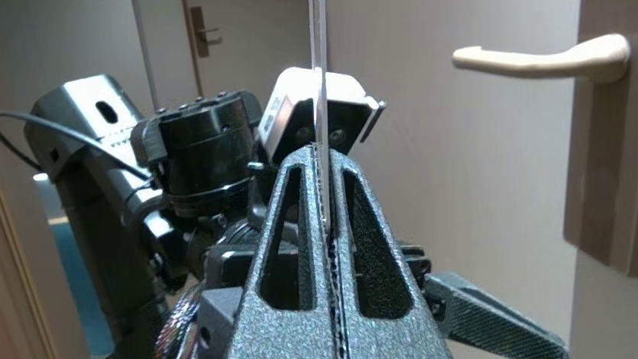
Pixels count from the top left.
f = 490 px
Query: How much is the distance from the cream door handle at (542,58) to the brown plate at (626,142) (m)? Use a full sentence.
Result: Between the cream door handle at (542,58) and the brown plate at (626,142), the distance is 0.081 meters.
Query: Which sits in front relative to the camera, the point at (456,88) or the brown plate at (626,142)? Use a full sentence.
Result: Comparing the point at (456,88) and the brown plate at (626,142), the smaller distance from the camera belongs to the brown plate at (626,142).
Query: closer to camera: the cream door handle at (542,58) or the point at (353,49)? Use a full sentence.
Result: In the comparison between the cream door handle at (542,58) and the point at (353,49), the closer to the camera is the cream door handle at (542,58).
Query: Who's farther from the camera here, the point at (435,45) or the point at (570,156)? Use a full sentence.
Result: Between the point at (570,156) and the point at (435,45), the one that lies farther from the camera is the point at (435,45).
